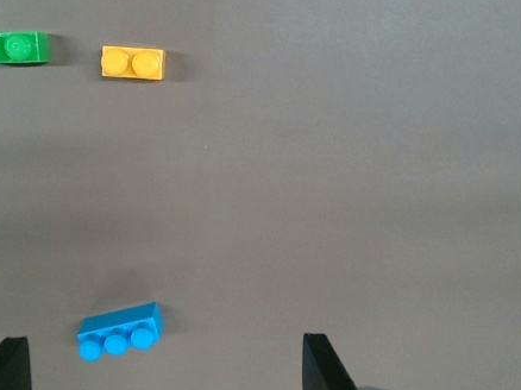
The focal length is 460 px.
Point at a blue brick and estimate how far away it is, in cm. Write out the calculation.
Pixel: (137, 325)
Edges: (79, 342), (162, 322)
Span in pixels = √((162 − 79)² + (342 − 322)²) = 85 px
Actual span ≈ 10.1 cm
Distance = focal length × actual span ÷ span in pixels = 460 × 10.1 ÷ 85 = 54.7 cm
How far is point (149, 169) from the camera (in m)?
0.54
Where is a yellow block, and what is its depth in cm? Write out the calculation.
Pixel: (120, 62)
Edges: (101, 60), (163, 64)
Span in pixels = √((163 − 101)² + (64 − 60)²) = 62 px
Actual span ≈ 6.3 cm
Distance = focal length × actual span ÷ span in pixels = 460 × 6.3 ÷ 62 = 46.7 cm
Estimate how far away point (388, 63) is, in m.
0.51
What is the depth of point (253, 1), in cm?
49.8
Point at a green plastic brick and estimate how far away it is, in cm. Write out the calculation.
Pixel: (18, 45)
Edges: (12, 32), (12, 63)
Span in pixels = 63 − 32 = 31 px
Actual span ≈ 3.0 cm
Distance = focal length × actual span ÷ span in pixels = 460 × 3.0 ÷ 31 = 44.5 cm
